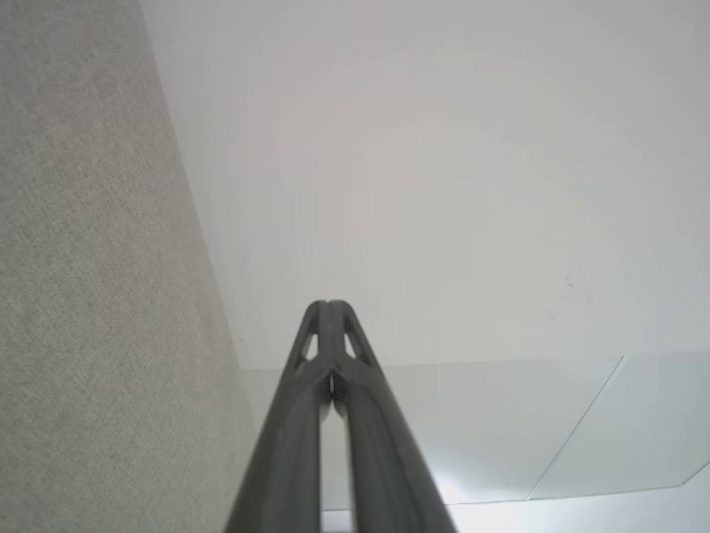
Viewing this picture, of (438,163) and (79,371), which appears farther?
(438,163)

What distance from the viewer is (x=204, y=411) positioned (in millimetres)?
383

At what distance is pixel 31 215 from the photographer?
0.518 feet

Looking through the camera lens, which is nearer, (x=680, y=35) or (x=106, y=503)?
(x=106, y=503)

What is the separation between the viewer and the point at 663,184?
1.767ft

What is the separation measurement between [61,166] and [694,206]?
0.783 metres

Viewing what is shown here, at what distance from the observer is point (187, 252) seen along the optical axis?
1.154 feet

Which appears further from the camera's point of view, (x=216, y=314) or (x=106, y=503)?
(x=216, y=314)

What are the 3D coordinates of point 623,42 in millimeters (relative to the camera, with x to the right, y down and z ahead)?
(323, -270, 434)

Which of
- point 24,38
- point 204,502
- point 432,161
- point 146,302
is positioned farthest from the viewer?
point 432,161

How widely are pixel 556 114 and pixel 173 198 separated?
0.477 metres

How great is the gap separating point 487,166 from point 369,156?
0.542 ft

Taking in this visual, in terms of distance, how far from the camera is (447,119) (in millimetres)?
477

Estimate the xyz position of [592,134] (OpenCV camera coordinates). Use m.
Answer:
(0.315, -0.177, 0.492)

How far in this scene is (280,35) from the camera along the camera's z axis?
1.354 feet

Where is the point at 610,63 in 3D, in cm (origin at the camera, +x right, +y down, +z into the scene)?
(31.3, -24.9, 44.4)

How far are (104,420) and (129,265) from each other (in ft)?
0.330

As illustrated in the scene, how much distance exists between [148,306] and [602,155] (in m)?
0.582

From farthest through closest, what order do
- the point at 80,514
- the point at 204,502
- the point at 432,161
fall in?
the point at 432,161, the point at 204,502, the point at 80,514

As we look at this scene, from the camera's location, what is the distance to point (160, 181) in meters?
0.298

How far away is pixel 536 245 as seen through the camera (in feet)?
1.946

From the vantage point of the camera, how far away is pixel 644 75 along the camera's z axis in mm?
453

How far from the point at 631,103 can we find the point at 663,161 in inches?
4.38
